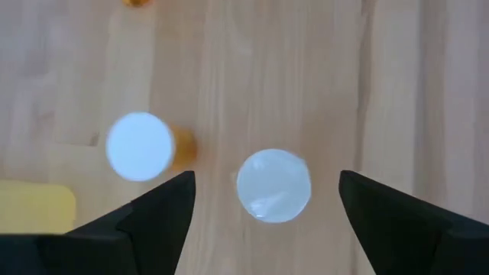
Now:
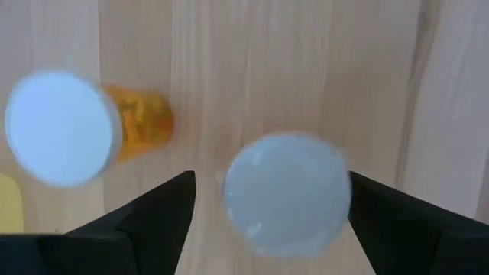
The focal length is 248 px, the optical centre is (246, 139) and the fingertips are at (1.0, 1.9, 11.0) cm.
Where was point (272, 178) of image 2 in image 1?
[266, 176]
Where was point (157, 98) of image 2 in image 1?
[187, 132]
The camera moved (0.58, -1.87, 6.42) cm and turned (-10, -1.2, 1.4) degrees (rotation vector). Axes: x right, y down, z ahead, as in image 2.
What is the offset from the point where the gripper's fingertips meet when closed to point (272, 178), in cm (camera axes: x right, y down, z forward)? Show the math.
Match in image 1: (266, 176)
Lens distortion: small
With the camera's turn undone = (266, 176) rotated by (10, 1.2, -1.4) degrees = (271, 132)
Parallax in y = 132 - 178 = -46 px
Pixels from centre = 132 - 139 = -7 px
Depth = (focal length × move down - pixels from centre × move ahead) / parallax = (248 × (-1.87) - (-7) × 6.42) / (-46) = (-463.76 - (-44.94)) / (-46) = -418.82 / (-46) = 9.1 cm
Right of the camera = (x - centre x) × depth / focal length = (272 - 246) × 9.1 / 248 = 1.0 cm
Down from the camera = (y - centre y) × depth / focal length = (178 - 139) × 9.1 / 248 = 1.4 cm
From the fingertips = (right, down, depth) - fingertips = (1.0, 1.4, 9.1) - (1.0, 1.9, 11.0) = (0.0, -0.5, -1.9) cm
Is that point where the fingertips would close? maybe
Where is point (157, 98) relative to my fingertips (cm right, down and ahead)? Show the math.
Match in image 1: (187, 132)
Lens distortion: small
With the camera's turn undone = (187, 132) rotated by (10, 1.2, -1.4) degrees = (191, 90)
Parallax in x = 191 - 157 = 34 px
Pixels from centre = 191 - 246 = -55 px
Depth = (focal length × move right - pixels from centre × move ahead) / parallax = (248 × 0.58 - (-55) × 6.42) / 34 = (143.84 - (-353.1)) / 34 = 496.94 / 34 = 14.6 cm
Right of the camera = (x - centre x) × depth / focal length = (157 - 246) × 14.6 / 248 = -5.2 cm
Down from the camera = (y - centre y) × depth / focal length = (98 - 139) × 14.6 / 248 = -2.4 cm
From the fingertips = (right, down, depth) - fingertips = (-5.2, -2.4, 14.6) - (1.0, 1.9, 11.0) = (-6.2, -4.3, 3.6) cm
Is that point where the fingertips would close? no
